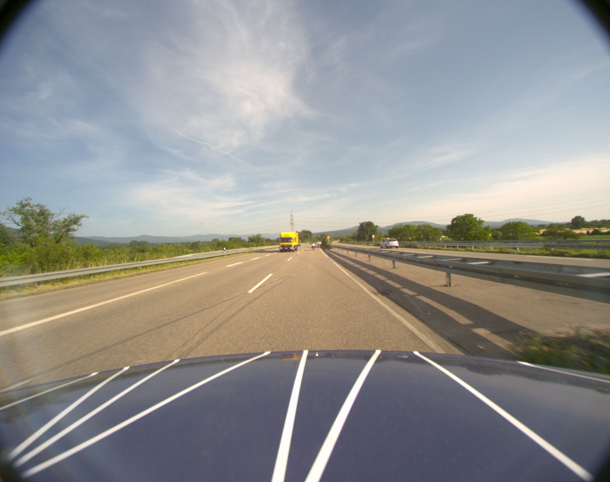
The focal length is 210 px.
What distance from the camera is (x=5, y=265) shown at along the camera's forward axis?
43.5ft

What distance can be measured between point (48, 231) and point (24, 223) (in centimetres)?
516

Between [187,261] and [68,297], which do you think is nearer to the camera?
[68,297]

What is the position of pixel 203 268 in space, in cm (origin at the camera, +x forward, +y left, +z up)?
(1548, 744, -181)

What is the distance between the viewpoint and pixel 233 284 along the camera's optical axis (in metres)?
8.92

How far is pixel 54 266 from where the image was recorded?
12.6 meters

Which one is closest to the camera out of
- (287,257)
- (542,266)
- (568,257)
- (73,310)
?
(73,310)

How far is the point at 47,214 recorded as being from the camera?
116 ft

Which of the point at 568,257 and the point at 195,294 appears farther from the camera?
the point at 568,257

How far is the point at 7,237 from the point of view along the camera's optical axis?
24.6 meters

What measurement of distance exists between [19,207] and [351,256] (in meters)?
47.5

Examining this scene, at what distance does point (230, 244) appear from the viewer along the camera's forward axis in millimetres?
38730

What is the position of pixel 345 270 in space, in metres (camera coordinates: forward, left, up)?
(12.19, -2.21, -1.54)

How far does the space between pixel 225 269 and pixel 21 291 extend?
8.12 metres

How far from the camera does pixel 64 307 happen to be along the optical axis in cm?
627

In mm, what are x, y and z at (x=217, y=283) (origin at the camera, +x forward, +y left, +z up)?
(9157, 3801, -1692)

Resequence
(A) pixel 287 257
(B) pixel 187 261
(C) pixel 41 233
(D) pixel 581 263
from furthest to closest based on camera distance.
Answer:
(C) pixel 41 233 > (A) pixel 287 257 > (B) pixel 187 261 > (D) pixel 581 263

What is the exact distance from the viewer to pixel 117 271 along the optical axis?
39.5 ft

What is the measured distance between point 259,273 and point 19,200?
146 ft

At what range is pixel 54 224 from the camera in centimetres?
3726

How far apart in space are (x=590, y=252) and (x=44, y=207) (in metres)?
63.0

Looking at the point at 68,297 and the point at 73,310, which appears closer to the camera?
the point at 73,310

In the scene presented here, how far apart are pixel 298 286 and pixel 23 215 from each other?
4746cm
